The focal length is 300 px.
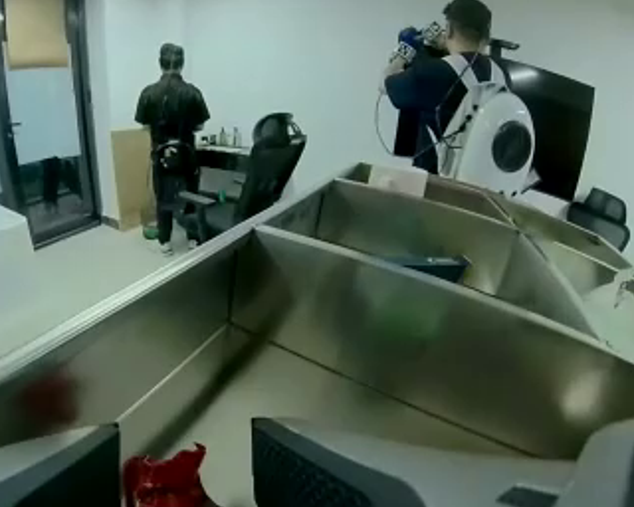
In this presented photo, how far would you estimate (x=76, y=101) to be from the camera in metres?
2.044

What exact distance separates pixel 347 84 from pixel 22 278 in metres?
3.069

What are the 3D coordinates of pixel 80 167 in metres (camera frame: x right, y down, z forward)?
(-2.229, -0.928, 2.273)

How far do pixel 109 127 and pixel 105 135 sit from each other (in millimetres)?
100

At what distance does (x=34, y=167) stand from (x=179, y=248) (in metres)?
1.561

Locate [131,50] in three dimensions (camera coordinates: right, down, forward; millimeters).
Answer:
(-1558, -2015, 2193)

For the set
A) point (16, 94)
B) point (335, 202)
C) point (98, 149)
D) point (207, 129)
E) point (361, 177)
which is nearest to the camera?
point (335, 202)

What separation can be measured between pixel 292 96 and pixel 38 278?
107.49 inches

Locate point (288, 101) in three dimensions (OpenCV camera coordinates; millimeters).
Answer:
(-202, -1469, 2836)

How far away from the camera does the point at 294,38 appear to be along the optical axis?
2592 mm

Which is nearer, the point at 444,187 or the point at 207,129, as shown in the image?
the point at 444,187

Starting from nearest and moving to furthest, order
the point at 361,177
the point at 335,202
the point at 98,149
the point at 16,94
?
the point at 335,202
the point at 361,177
the point at 16,94
the point at 98,149

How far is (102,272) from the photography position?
1.944m

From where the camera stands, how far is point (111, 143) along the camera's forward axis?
2271 mm

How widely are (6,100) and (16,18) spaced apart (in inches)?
29.12

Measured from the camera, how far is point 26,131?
1.642 m

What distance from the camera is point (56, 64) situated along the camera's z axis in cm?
174.5

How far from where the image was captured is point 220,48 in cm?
272.1

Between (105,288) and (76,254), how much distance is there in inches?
27.17

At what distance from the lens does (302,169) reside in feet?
10.074

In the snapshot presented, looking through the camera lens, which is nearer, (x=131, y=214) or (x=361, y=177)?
(x=361, y=177)

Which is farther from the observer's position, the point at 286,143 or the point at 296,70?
the point at 296,70

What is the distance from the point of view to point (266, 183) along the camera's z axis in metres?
1.738
